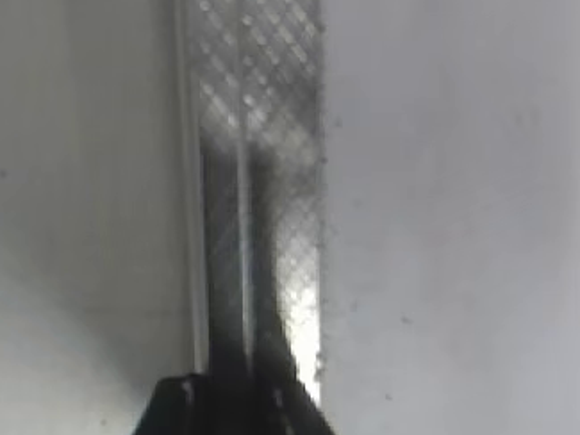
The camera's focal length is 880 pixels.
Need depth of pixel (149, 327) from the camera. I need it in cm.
11.0 centimetres or so.
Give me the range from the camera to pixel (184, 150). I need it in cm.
It's about 10.1 centimetres away.
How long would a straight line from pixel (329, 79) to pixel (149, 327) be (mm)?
38 millimetres or so.
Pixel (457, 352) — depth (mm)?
It's roughly 116 millimetres from the lens.
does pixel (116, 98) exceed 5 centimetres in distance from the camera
yes
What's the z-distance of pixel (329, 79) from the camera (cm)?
I'd say 10.1 centimetres.
